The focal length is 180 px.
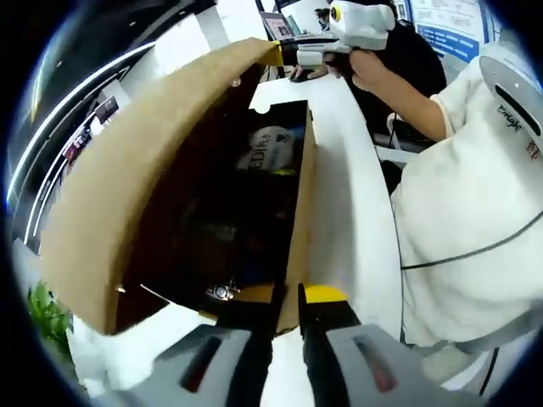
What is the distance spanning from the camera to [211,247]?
0.173m

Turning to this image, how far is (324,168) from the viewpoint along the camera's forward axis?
0.905 feet

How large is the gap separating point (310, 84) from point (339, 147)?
37.6 centimetres

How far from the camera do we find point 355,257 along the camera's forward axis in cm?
19.0

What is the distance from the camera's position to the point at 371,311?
5.93 inches

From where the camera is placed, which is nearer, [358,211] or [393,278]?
[393,278]

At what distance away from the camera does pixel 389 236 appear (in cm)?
19.1

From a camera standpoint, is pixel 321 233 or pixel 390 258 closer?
pixel 390 258

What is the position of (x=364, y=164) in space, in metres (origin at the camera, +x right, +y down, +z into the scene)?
(0.127, -0.065, 0.260)

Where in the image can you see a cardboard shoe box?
(170, 213)

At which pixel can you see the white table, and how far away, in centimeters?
(348, 213), 22.4 centimeters

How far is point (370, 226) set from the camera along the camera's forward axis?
0.205m

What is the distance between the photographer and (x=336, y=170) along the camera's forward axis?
0.879 ft

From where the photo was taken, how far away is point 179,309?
0.200 metres

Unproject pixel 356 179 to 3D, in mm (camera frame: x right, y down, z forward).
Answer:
(107, -39, 249)

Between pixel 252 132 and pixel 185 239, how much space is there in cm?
18.8

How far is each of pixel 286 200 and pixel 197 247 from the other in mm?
111

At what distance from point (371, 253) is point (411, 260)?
58mm
